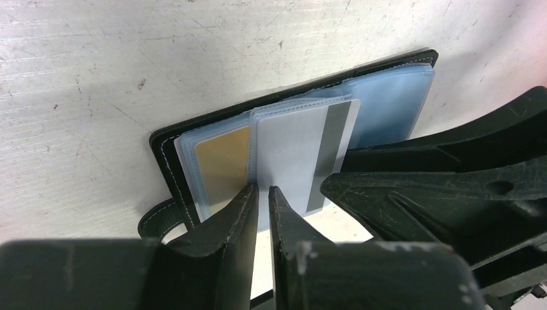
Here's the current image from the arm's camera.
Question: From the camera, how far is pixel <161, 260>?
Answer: 3.7 centimetres

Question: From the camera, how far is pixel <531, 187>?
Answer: 11.3 centimetres

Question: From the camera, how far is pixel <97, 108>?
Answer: 9.3 centimetres

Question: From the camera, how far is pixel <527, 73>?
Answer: 25.3 centimetres

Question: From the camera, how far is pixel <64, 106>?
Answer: 8.8 centimetres

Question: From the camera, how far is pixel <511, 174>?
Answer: 12.0 centimetres

